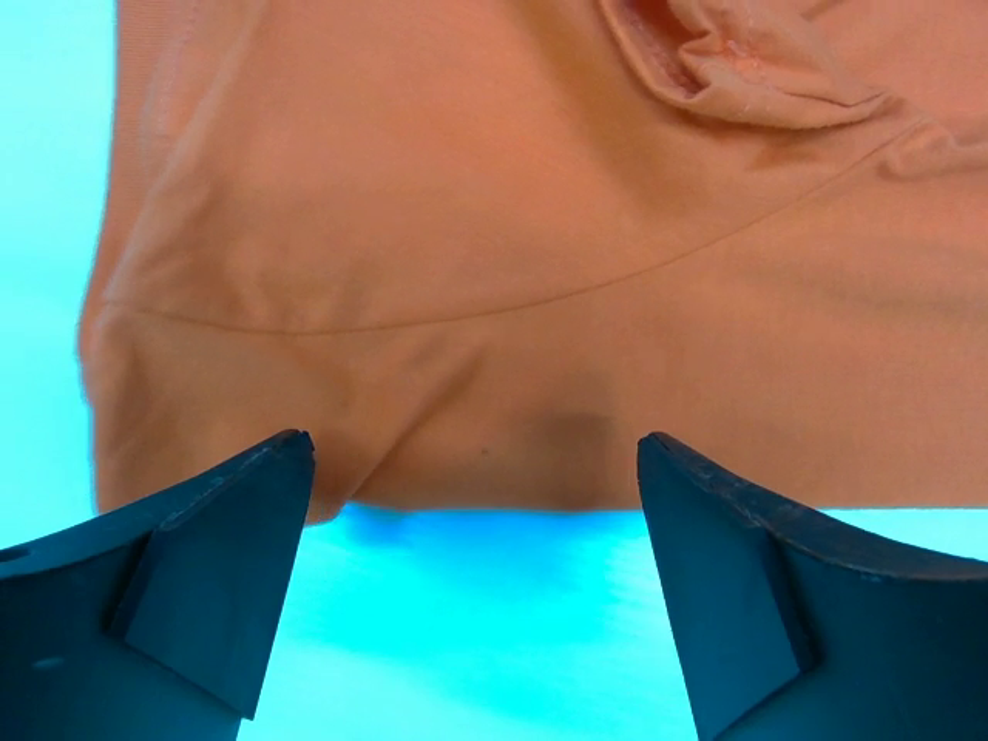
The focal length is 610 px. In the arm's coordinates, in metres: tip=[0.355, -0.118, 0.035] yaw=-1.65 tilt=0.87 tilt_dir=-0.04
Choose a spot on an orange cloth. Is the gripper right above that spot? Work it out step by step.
Orange cloth: at (482, 243)
Spot straight below the gripper: (480, 436)
Gap right in the image ~ 0.002 m
Gap up in the image ~ 0.052 m
Image right, in the arm's axes = (cos(yaw), sin(yaw)) = (cos(-1.65), sin(-1.65)) = (-0.079, -0.997)
Image up, in the arm's axes = (-sin(yaw), cos(yaw)) = (0.997, -0.079)
Move = gap right * image right + gap up * image up = 0.002 * (-0.079, -0.997) + 0.052 * (0.997, -0.079) = (0.052, -0.006) m
New position = tip + move = (0.355, -0.118) + (0.052, -0.006) = (0.407, -0.124) m
Length of the move = sqrt(0.052**2 + (-0.006)**2) = 0.052 m
Lined up (within 0.02 m)? 0.052 >= 0.02, so no
